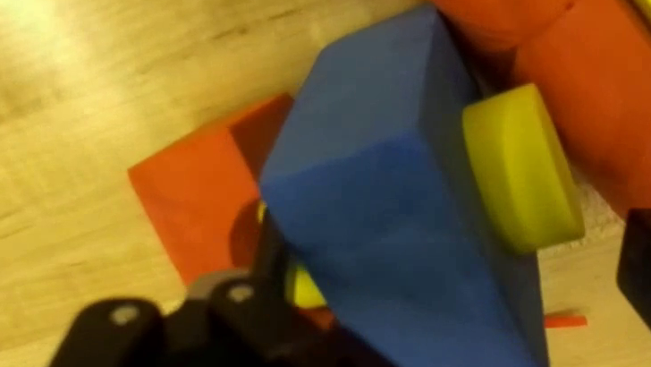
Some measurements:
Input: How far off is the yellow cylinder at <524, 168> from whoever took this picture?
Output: 14.4 cm
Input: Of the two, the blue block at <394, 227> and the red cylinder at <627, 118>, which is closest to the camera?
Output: The blue block
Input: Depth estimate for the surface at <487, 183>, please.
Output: 14.7 cm
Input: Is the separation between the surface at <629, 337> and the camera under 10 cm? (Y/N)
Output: N
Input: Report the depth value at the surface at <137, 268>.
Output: 24.7 cm
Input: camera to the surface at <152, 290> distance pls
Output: 25.2 cm
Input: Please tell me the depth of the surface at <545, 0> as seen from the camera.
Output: 15.5 cm
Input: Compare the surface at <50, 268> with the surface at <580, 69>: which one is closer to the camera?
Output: The surface at <580, 69>
